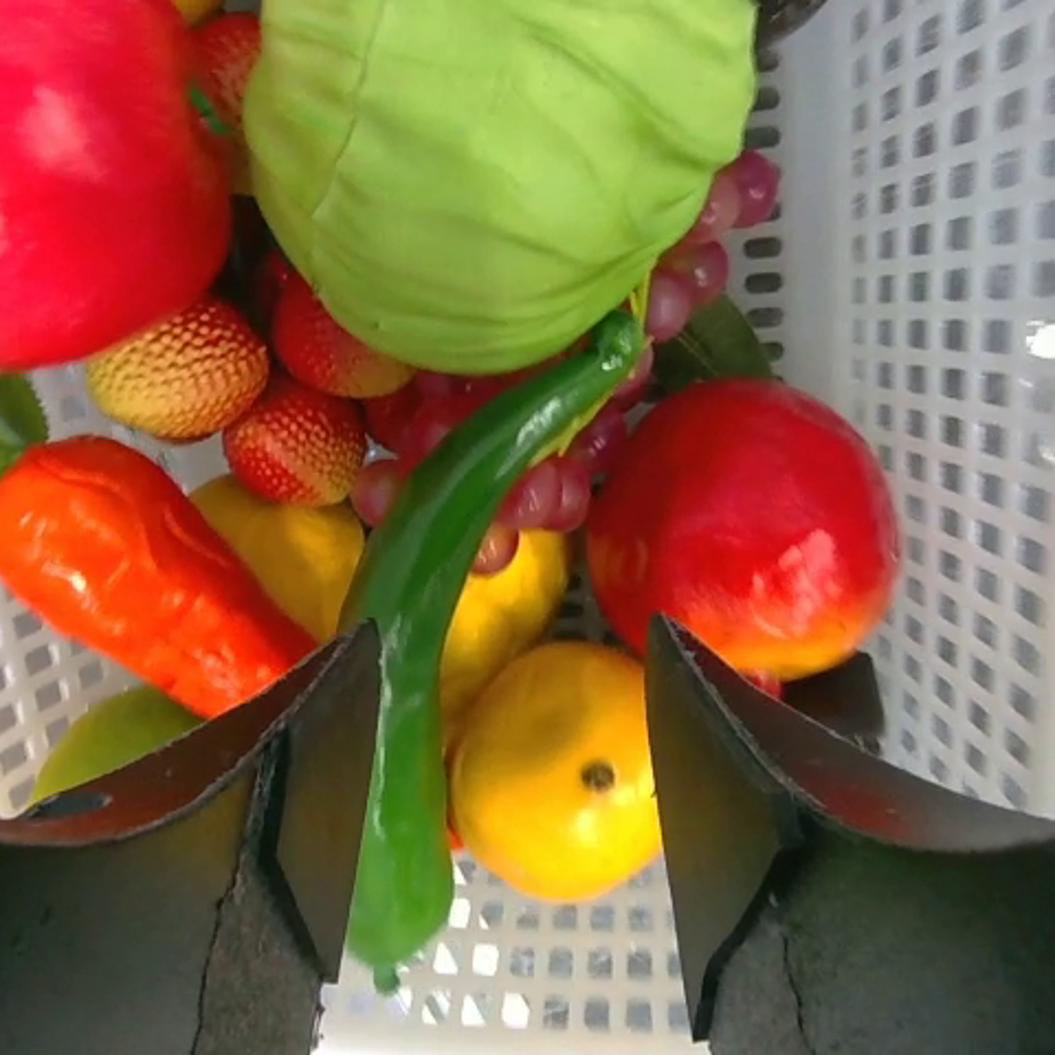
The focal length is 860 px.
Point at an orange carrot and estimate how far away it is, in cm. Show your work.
Pixel: (135, 572)
Edges: (78, 641), (202, 517)
Apparent size = sqrt((202 - 78)^2 + (641 - 517)^2) = 175 px
Actual size: about 3.7 cm
Distance from the camera = focal length * actual size / apparent size = 860 * 3.7 / 175 = 18.2 cm
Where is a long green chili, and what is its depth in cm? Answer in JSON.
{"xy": [431, 572], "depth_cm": 16.7}
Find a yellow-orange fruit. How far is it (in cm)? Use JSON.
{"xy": [552, 770], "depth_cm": 18.6}
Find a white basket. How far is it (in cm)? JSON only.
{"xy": [1036, 440], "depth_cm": 16.2}
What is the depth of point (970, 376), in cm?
17.8
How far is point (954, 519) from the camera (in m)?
0.192
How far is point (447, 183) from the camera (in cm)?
12.4
